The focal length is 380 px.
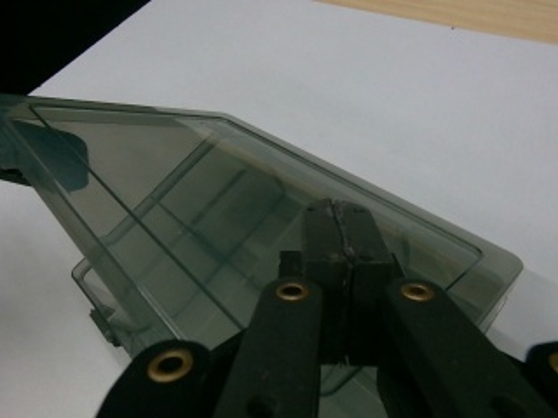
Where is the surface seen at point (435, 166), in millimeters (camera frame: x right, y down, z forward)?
(100, -27, 236)

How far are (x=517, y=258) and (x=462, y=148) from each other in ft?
0.266

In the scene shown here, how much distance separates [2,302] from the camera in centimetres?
29.5

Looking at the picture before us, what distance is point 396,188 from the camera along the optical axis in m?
0.236

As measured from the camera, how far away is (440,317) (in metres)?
0.063

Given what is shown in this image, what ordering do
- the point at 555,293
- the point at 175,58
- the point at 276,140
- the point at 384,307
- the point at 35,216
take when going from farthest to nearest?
the point at 175,58 → the point at 35,216 → the point at 276,140 → the point at 555,293 → the point at 384,307

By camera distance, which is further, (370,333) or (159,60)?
(159,60)

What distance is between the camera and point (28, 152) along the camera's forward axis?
0.162 meters

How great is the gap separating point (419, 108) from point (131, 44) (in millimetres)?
364

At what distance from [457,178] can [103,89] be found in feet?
1.242

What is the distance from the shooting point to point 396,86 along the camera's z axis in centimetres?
28.6

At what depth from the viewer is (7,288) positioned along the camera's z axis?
301 millimetres

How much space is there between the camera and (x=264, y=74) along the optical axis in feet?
1.147

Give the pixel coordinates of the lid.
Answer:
(194, 190)

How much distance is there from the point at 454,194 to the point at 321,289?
17.4 centimetres

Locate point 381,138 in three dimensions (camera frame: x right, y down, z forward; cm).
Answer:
(7.2, -5.0, 26.3)

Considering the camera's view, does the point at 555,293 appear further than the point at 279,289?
Yes

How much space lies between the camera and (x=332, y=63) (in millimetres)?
326
